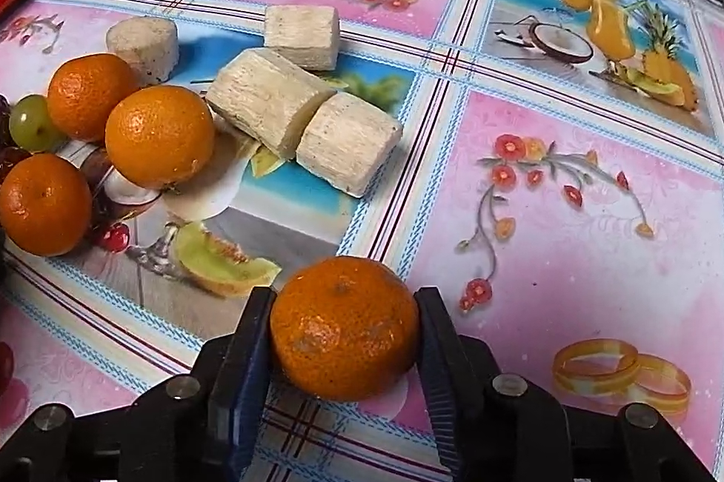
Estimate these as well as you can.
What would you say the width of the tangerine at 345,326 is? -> 3.5 centimetres
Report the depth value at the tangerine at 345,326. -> 9.7 centimetres
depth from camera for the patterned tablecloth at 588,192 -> 14.8 centimetres
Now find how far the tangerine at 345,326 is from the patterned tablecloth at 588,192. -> 10.6 centimetres
